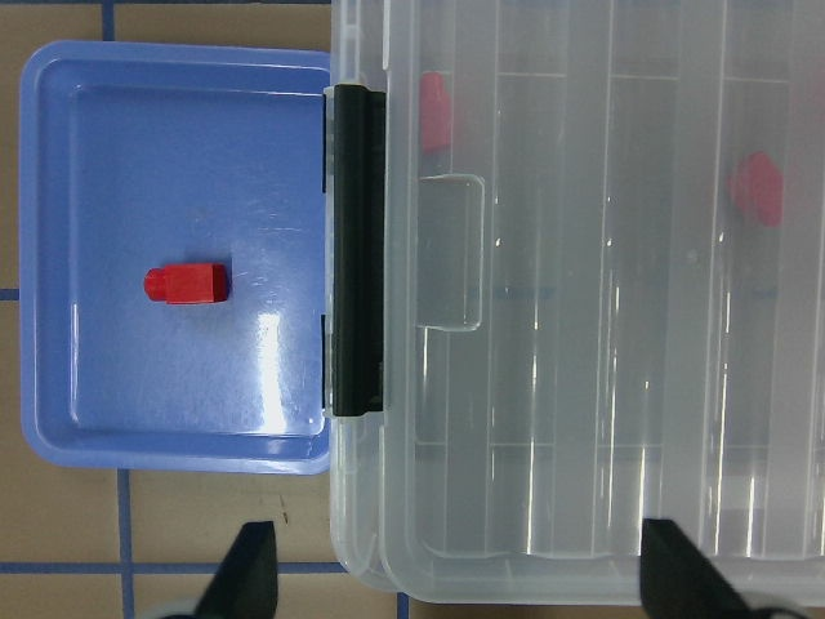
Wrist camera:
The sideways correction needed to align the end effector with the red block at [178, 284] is 0.20 m left.
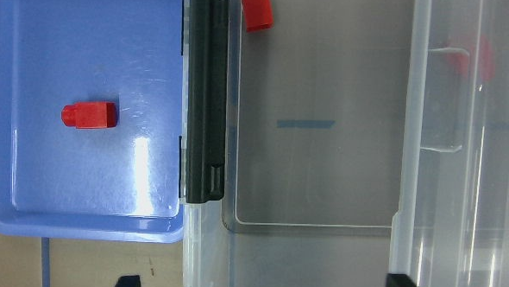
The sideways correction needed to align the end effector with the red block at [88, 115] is 0.18 m left.
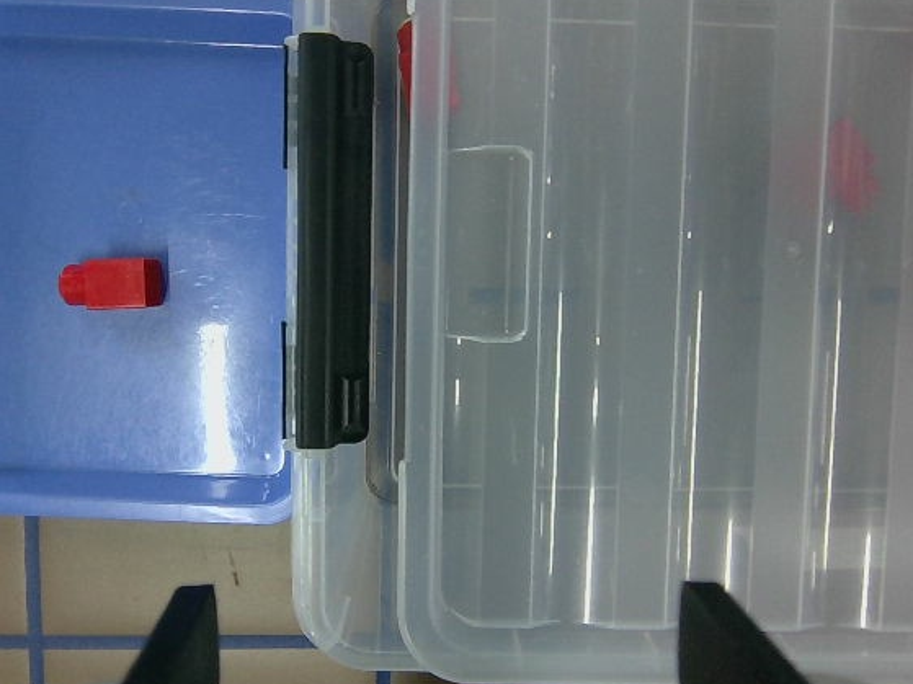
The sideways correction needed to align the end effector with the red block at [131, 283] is 0.17 m left.
